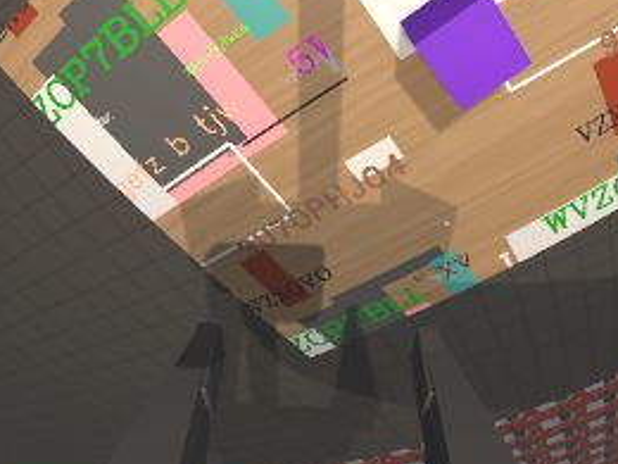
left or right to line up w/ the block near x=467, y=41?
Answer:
Confirmed: right.
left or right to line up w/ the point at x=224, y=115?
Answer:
Confirmed: left.
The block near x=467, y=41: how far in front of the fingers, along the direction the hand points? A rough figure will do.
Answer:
Approx. 11 centimetres.
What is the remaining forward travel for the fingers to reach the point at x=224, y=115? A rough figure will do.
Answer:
Close to 15 centimetres.
